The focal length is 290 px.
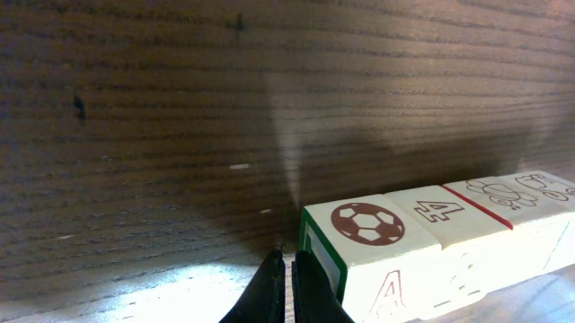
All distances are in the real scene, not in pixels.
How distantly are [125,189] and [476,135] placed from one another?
0.130 metres

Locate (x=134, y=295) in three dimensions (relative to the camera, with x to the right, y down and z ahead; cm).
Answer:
(-4.4, 3.8, 8.2)

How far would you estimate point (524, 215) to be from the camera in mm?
99

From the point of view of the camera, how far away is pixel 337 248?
7.6 centimetres

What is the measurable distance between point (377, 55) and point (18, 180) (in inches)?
3.70

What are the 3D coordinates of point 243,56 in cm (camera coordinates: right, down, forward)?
(-1.1, -2.6, 7.0)

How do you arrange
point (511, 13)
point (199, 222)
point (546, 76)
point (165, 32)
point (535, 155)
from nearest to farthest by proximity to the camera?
point (165, 32), point (199, 222), point (511, 13), point (546, 76), point (535, 155)

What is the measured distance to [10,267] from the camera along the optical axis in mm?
67

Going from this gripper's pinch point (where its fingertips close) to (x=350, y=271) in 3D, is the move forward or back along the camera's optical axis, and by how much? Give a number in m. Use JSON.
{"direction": "back", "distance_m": 0.024}

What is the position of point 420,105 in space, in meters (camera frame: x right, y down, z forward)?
(0.046, -0.020, 0.101)

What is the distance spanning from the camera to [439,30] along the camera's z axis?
92mm

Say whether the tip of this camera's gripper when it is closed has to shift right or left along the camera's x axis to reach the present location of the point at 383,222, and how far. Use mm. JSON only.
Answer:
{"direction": "right", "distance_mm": 29}

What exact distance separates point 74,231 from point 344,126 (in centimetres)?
7.7

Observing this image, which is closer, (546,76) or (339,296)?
(339,296)

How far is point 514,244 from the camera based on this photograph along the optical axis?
9.7 centimetres

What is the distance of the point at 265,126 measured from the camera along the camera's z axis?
8.0cm

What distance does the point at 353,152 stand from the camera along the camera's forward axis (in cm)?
9.7

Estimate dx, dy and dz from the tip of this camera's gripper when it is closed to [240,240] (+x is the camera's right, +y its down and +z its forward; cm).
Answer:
(-1.5, -0.9, -0.4)

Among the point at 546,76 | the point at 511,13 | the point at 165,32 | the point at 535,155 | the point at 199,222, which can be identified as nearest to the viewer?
the point at 165,32

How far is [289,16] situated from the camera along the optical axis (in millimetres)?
71

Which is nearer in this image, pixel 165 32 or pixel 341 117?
pixel 165 32

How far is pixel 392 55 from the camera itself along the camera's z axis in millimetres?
88

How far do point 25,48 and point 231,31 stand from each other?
0.039 m

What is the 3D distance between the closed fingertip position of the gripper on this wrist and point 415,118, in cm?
6.7

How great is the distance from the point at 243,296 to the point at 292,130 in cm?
4.5

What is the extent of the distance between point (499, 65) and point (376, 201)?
7.3 cm
